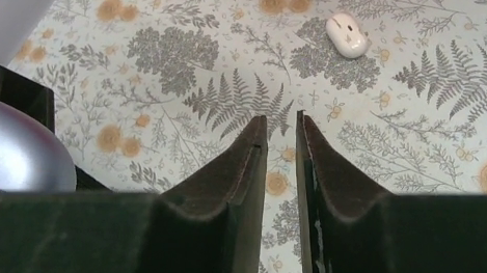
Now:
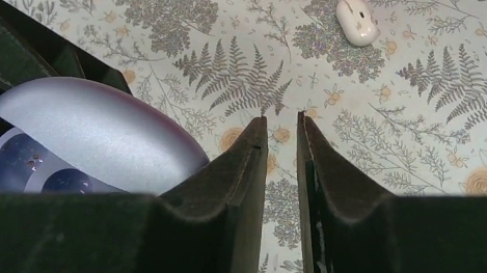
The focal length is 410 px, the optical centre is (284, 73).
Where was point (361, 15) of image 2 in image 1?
[350, 28]
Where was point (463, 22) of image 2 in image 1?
[451, 19]
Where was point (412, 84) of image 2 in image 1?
[410, 86]
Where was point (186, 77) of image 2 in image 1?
[195, 112]
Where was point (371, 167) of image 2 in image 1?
[380, 173]
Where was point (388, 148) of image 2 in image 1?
[395, 152]
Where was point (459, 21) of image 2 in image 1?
[447, 19]
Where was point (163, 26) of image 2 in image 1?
[171, 69]
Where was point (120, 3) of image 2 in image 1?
[131, 55]
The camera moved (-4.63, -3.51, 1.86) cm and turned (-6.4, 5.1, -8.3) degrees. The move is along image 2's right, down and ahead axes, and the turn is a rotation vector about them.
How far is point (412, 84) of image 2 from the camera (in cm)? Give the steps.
Same point in image 1: (410, 86)
Lens distortion: small
Without the rotation = (410, 86) rotated by (6.4, -5.1, 8.3) degrees = (371, 56)
Shift in x = 371 - 412 = -41 px
Pixels from centre = 371 - 284 = 87 px
Depth = (focal length * move right - pixels from centre * move ahead) / shift = (410 * (-4.63) - 87 * 1.86) / (-41) = (-1898.3 - 161.82) / (-41) = -2060.12 / (-41) = 50.2 cm
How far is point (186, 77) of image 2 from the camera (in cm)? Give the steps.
Same point in image 1: (195, 112)
Lens distortion: small
Without the rotation = (195, 112) rotated by (6.4, -5.1, 8.3) degrees = (155, 50)
Shift in x = 155 - 186 = -31 px
Pixels from centre = 155 - 284 = -129 px
Depth = (focal length * move right - pixels from centre * move ahead) / shift = (410 * (-4.63) - (-129) * 1.86) / (-31) = (-1898.3 - (-239.94)) / (-31) = -1658.36 / (-31) = 53.5 cm
